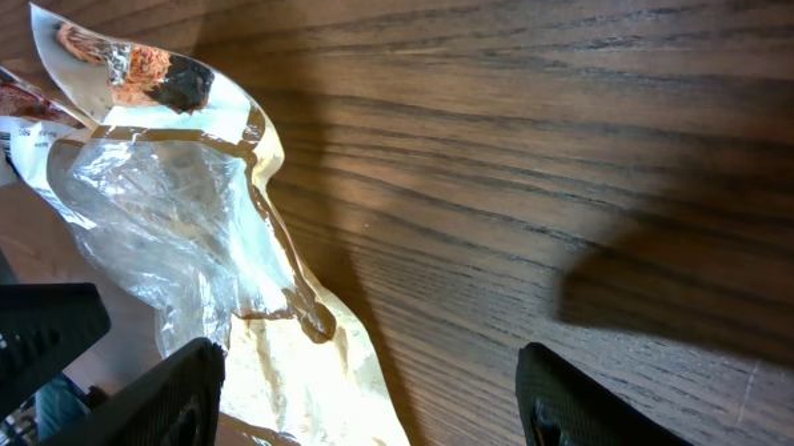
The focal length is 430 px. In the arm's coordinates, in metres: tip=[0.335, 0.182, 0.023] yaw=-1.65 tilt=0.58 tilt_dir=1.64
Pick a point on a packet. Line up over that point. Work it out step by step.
Packet: at (152, 177)
Where the gripper would land: (443, 283)
Gap right in the picture ≈ -0.077 m
Gap up in the picture ≈ 0.024 m
Picture right, in the arm's axes = (cos(yaw), sin(yaw)) = (cos(-1.65), sin(-1.65)) = (-0.079, -0.997)
Picture up, in the arm's axes = (-sin(yaw), cos(yaw)) = (0.997, -0.079)
Move = gap right × picture right + gap up × picture up = -0.077 × (-0.079, -0.997) + 0.024 × (0.997, -0.079) = (0.030, 0.075) m
Goal = tip + move = (0.335, 0.182) + (0.030, 0.075) = (0.365, 0.257) m
Distance to move = √(0.030² + 0.075²) = 0.081 m
Lined up already (within 0.02 m)? 0.081 ≥ 0.02, so no
